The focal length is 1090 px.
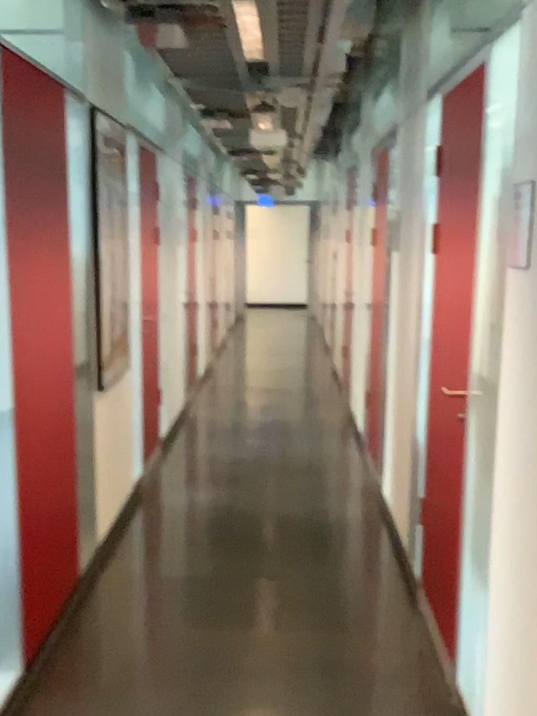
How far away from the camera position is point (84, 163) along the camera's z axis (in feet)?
16.4

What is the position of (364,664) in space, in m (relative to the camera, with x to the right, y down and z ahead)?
(0.36, 1.15, 4.03)

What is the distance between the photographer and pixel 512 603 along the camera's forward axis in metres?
2.72

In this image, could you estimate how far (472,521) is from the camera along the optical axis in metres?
3.68

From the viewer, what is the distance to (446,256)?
3718 mm

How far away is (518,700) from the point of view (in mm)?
2610

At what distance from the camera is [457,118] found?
364cm

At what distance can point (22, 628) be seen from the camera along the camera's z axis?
12.4 ft

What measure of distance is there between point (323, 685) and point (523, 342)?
168cm

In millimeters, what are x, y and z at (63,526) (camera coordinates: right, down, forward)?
(-828, 679, 4348)

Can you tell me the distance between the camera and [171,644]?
13.7 feet

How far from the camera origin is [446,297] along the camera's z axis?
12.3 ft

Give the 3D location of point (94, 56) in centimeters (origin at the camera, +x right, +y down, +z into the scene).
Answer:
(-79, -135, 506)
